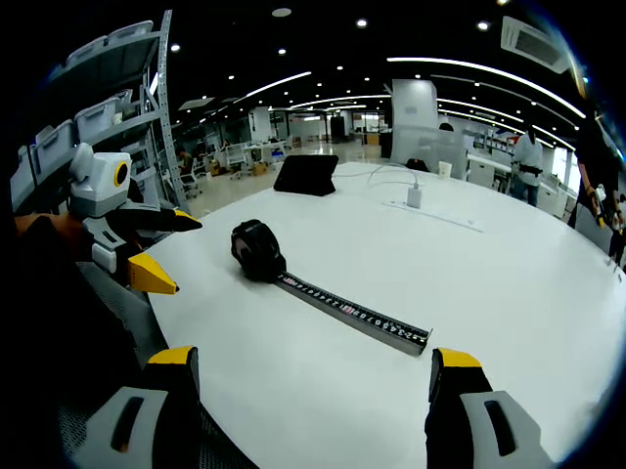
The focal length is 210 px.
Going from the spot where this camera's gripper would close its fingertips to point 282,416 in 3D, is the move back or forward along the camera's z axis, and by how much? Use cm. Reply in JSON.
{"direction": "forward", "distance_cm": 1.9}

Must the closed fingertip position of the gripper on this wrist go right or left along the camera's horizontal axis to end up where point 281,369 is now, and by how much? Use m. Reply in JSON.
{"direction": "left", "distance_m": 0.039}

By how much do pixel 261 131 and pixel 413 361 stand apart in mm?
5768

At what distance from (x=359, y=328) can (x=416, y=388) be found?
0.098 m

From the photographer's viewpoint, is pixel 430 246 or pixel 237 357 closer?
pixel 237 357

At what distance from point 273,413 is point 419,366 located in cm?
15.5

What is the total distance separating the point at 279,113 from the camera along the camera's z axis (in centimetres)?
457.9

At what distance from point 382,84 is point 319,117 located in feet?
6.663

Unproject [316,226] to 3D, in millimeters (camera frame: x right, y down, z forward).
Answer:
(3, -49, 457)

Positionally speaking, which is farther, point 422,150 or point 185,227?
point 422,150

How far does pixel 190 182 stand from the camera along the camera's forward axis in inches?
140.38

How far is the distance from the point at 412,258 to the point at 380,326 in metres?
0.167

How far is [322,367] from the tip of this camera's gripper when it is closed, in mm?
90

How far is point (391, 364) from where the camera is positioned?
18.2cm

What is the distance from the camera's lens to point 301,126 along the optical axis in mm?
4699

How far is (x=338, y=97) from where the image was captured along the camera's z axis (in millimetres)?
4434

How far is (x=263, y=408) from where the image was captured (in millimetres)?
151

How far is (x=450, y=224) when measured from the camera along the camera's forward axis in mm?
429

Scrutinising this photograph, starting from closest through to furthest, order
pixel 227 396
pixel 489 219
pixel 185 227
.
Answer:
pixel 227 396 < pixel 185 227 < pixel 489 219

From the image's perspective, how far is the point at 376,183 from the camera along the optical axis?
73.3cm

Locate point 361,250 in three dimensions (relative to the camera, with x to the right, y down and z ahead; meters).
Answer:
(0.083, 0.004, 0.364)

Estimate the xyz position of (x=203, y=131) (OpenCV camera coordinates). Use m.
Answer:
(-3.041, -3.214, 4.434)

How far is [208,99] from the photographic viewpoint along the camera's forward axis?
358.0 cm

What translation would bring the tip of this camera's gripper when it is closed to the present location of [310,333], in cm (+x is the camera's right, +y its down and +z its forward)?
(-0.9, 3.8, 10.3)

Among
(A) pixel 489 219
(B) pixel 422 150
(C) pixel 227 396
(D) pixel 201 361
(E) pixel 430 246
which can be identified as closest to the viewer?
(C) pixel 227 396

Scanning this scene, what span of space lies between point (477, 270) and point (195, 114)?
6425mm

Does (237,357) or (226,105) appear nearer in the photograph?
(237,357)
